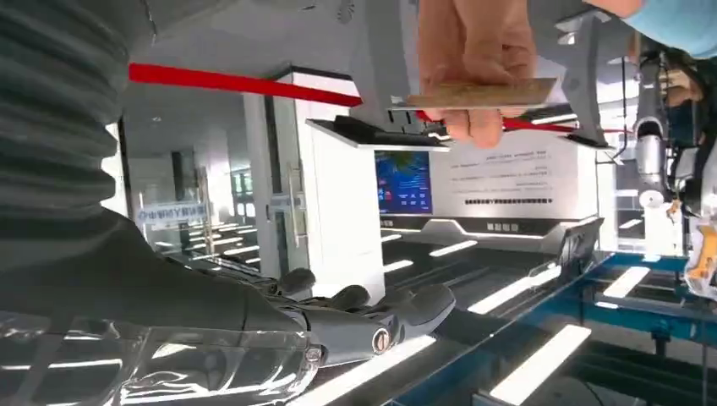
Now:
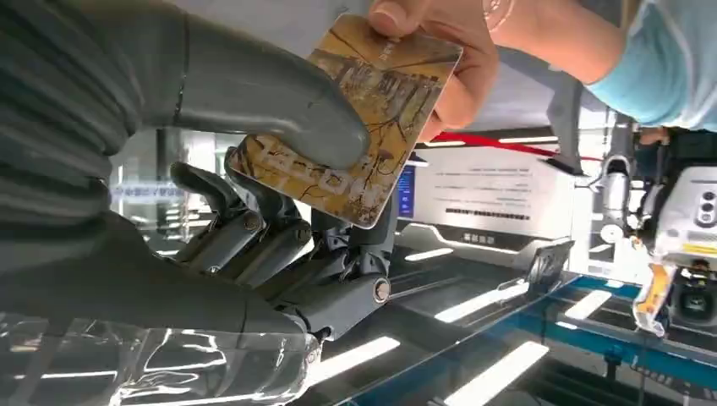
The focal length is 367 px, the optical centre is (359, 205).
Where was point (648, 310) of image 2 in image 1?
[702, 275]
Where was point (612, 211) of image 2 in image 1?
[649, 175]
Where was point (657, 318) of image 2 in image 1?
[711, 283]
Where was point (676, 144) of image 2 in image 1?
[712, 97]
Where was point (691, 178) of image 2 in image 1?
out of view
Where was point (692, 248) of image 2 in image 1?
out of view
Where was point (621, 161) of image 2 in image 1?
[653, 123]
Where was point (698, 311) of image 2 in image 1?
out of view
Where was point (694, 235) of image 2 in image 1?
out of view
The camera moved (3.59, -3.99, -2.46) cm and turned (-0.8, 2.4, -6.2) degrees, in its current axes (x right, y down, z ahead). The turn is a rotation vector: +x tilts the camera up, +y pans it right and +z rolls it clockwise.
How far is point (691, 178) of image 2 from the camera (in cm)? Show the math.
Match in image 1: out of view, so can't triangulate
Estimated depth ~ 133.2 cm
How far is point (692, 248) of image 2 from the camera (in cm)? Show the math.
Match in image 1: out of view, so can't triangulate
Estimated depth ~ 133.1 cm
